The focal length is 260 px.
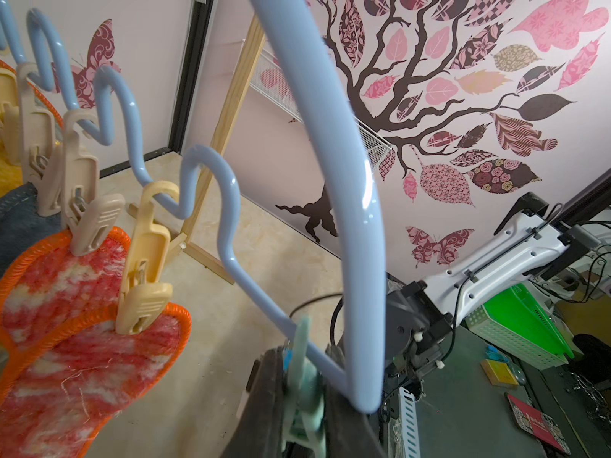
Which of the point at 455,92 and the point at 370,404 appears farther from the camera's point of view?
the point at 455,92

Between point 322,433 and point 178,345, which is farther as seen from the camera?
point 178,345

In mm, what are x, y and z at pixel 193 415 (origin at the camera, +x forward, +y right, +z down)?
(370, -161, 250)

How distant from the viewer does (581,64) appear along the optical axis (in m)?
0.52

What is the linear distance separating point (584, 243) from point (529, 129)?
406mm

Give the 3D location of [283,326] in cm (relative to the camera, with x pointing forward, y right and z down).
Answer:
(9.3, -0.8, 3.3)

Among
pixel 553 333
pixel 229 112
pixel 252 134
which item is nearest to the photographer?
pixel 229 112

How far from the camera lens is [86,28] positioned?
43.5cm

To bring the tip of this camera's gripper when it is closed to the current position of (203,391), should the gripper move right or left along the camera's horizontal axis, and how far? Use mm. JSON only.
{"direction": "left", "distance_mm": 155}

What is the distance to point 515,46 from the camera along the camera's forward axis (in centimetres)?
53.0

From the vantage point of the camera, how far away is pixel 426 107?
24.49 inches

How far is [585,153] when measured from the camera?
0.59 metres

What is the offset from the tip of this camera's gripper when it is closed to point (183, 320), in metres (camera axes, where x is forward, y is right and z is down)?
(0.056, -0.071, 0.004)

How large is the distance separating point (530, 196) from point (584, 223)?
46.6 centimetres

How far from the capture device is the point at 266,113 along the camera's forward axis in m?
0.72

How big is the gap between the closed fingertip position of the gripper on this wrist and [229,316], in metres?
0.44

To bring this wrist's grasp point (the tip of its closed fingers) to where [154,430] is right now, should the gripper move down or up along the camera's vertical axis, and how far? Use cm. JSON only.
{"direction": "down", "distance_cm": 20.1}

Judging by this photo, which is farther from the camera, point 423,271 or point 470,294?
point 423,271

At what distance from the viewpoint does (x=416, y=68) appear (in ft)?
1.93

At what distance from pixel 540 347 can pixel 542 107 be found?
72.4cm

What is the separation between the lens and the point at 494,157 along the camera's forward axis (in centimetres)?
63.9

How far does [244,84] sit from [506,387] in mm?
994

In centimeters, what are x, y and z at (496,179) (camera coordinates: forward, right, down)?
(66.3, 48.7, -11.8)

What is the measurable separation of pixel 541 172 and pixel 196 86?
946 millimetres

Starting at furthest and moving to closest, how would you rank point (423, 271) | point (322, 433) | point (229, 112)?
point (423, 271) → point (229, 112) → point (322, 433)

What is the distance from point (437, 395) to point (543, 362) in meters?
0.58

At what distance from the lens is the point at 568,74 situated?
20.99 inches
